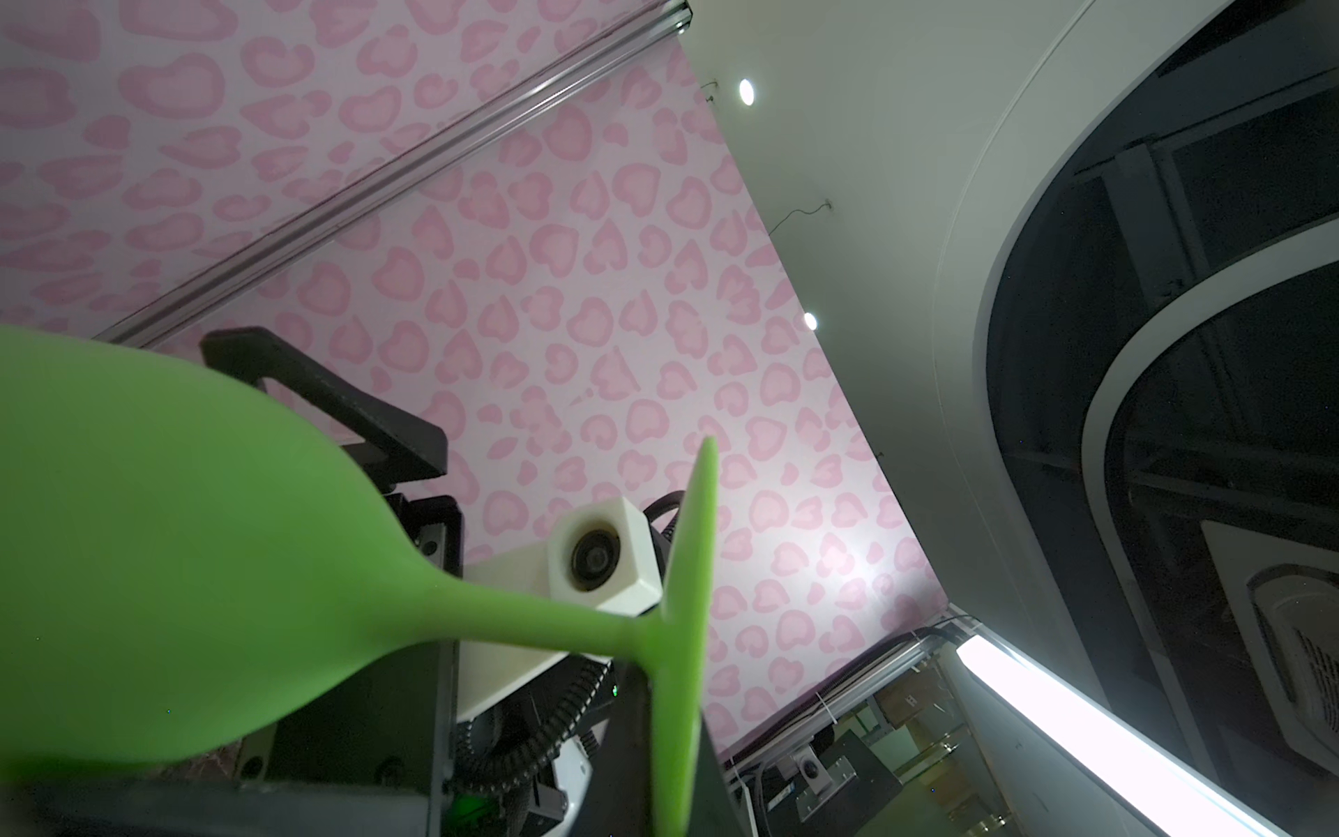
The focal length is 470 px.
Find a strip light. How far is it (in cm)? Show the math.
Position in the image: (1151, 780)
Endpoints: (1097, 778), (1131, 729)
Apparent size = √((1131 − 1097)² + (778 − 729)²) = 60 px
True size ≈ 6.8 cm
Depth = focal length × true size ÷ apparent size = 470 × 6.8 ÷ 60 = 53.3 cm
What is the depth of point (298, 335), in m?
0.679
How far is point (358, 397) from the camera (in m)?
0.153
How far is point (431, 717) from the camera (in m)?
0.135
